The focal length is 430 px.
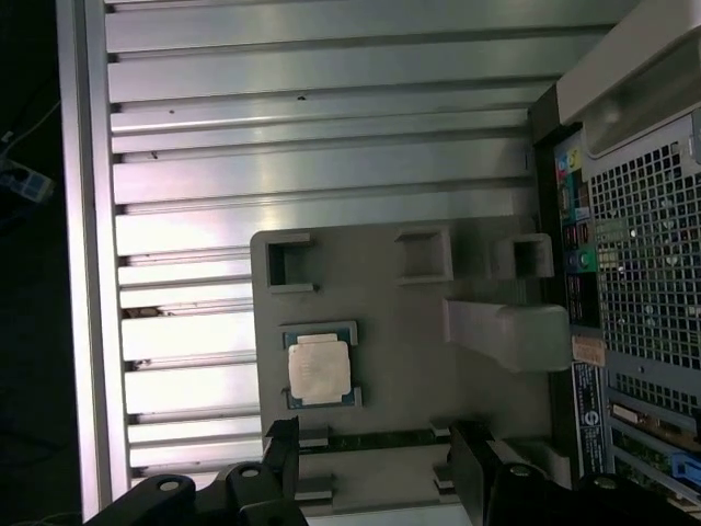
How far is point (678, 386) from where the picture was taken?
21.5 centimetres

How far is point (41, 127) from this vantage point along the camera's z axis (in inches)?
44.77

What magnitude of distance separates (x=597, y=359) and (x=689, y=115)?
0.158m

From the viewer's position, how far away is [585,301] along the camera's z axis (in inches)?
11.55

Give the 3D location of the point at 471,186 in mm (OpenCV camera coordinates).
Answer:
(94, -63, 336)

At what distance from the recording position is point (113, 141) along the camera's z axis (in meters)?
0.330

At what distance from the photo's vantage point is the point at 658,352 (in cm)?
23.1

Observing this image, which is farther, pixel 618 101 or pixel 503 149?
pixel 503 149

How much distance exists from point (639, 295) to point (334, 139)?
0.229 m

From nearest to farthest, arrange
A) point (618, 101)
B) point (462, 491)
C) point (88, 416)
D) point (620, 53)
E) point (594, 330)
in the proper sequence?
point (462, 491)
point (620, 53)
point (618, 101)
point (594, 330)
point (88, 416)

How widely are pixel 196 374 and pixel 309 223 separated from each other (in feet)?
0.467

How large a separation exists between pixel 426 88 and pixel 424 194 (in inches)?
3.32

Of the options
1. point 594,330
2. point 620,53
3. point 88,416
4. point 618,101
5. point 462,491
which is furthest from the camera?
point 88,416

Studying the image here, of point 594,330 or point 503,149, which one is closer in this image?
point 594,330

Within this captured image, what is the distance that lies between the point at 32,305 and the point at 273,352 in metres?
1.092

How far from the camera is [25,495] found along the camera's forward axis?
109.7 cm

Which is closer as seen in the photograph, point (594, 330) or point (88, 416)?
point (594, 330)

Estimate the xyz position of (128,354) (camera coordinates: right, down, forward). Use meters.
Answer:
(-0.167, 0.065, 0.325)

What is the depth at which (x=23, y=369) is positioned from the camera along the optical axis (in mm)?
1097

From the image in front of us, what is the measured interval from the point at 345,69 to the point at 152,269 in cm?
21.4

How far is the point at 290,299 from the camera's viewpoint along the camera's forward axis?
32.3 cm

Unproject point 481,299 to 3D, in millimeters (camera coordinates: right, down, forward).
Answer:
(99, 24, 326)

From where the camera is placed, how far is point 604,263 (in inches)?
10.64
